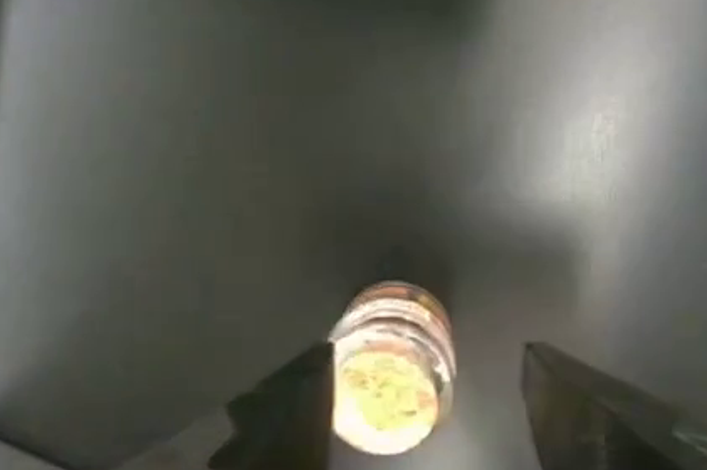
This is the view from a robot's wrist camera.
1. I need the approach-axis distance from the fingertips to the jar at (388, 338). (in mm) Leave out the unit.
37
